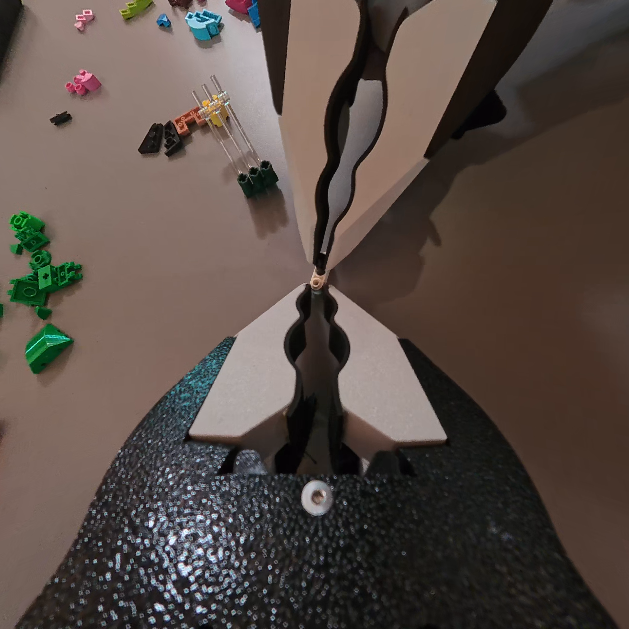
I want the one farther from the camera, the point at (183, 120) or the point at (388, 276). Answer: the point at (183, 120)
Is the separation between the point at (395, 285) and the camera under 20 centimeters? Answer yes or no. Answer: yes
How far does the point at (605, 261) lie from the point of view of this shot? Answer: 13.4 centimeters
Along the viewing direction, how far away is the point at (514, 110)? Answer: 16.2 centimeters
